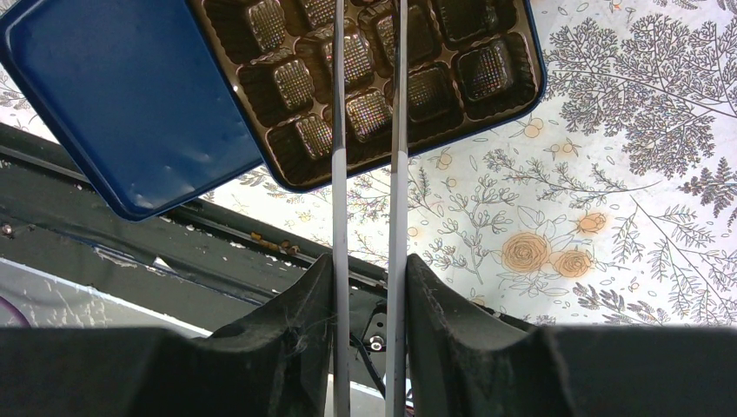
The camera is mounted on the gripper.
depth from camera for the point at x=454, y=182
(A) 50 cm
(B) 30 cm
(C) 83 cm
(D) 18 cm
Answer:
(B)
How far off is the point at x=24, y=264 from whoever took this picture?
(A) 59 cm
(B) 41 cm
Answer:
(B)
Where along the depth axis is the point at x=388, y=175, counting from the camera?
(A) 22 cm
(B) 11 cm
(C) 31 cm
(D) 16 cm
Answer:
(C)
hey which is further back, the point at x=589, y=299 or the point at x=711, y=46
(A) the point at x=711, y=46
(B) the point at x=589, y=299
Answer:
(B)
